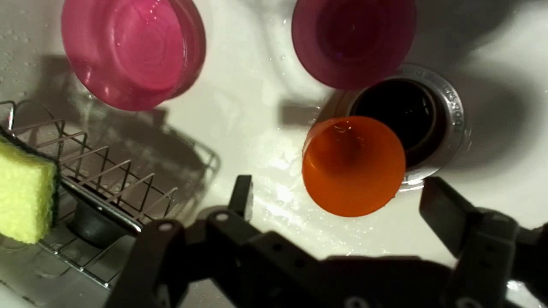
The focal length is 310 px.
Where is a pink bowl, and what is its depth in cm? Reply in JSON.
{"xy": [134, 39], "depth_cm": 32.0}
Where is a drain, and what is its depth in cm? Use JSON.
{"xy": [412, 102], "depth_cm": 28.0}
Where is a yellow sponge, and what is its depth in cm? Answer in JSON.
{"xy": [29, 173], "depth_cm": 18.9}
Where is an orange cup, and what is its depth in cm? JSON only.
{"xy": [352, 151], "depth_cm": 29.8}
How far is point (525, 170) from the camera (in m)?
0.267
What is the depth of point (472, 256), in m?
0.088
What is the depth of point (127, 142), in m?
0.352
